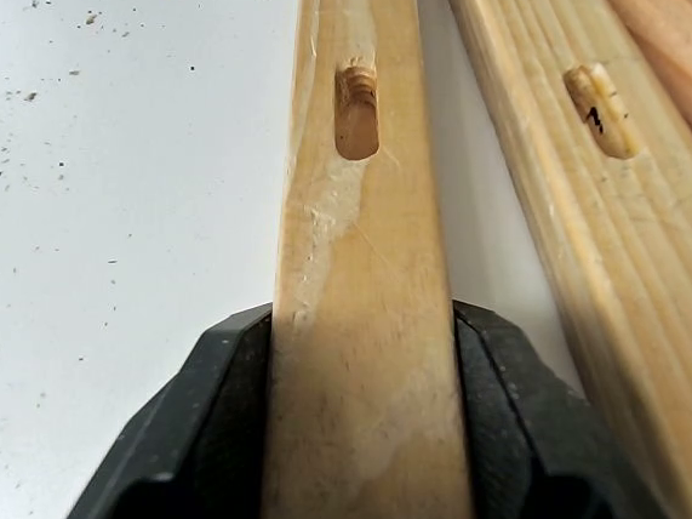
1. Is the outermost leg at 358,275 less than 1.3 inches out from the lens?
no
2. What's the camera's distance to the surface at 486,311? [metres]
I'd say 0.079 metres.
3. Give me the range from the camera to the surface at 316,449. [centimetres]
6.5 centimetres or so.
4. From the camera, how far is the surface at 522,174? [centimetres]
Looks like 10.3 centimetres.
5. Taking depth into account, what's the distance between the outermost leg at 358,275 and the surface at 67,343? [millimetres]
Best guess: 75 millimetres.
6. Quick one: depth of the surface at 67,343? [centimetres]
9.2 centimetres.
